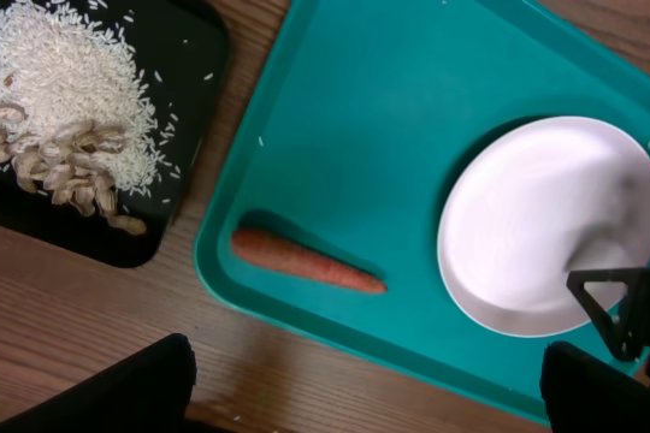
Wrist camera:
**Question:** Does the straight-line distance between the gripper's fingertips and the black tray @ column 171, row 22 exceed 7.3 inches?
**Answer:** Yes.

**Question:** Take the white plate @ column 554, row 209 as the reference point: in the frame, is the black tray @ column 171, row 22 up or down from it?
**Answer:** up

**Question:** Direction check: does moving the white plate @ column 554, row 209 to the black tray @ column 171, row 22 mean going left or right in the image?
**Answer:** left

